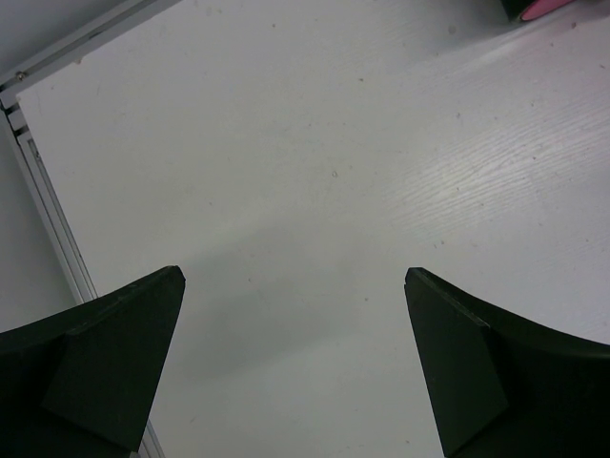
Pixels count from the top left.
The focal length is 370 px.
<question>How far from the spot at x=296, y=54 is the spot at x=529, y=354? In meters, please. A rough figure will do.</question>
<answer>0.38 meters.</answer>
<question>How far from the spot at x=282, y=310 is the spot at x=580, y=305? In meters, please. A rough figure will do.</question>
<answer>0.29 meters.</answer>
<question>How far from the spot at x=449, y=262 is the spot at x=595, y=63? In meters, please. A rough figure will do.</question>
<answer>0.23 meters.</answer>
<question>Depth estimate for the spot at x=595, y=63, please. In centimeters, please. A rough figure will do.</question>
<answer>34 centimeters.</answer>
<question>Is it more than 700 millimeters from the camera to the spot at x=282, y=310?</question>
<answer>No.</answer>
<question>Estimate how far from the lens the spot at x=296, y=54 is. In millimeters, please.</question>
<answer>382 millimeters.</answer>
